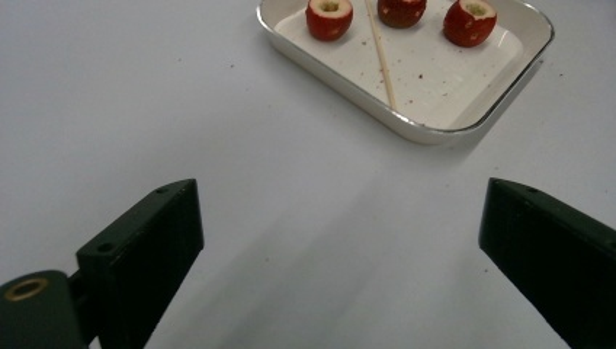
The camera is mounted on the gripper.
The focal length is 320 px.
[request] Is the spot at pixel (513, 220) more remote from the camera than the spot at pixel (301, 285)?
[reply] no
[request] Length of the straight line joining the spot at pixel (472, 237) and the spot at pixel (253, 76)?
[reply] 14.5 cm
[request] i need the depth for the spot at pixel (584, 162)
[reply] 16.8 cm
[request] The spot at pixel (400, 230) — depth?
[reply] 14.1 cm
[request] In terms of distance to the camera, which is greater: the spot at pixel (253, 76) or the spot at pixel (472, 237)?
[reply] the spot at pixel (253, 76)
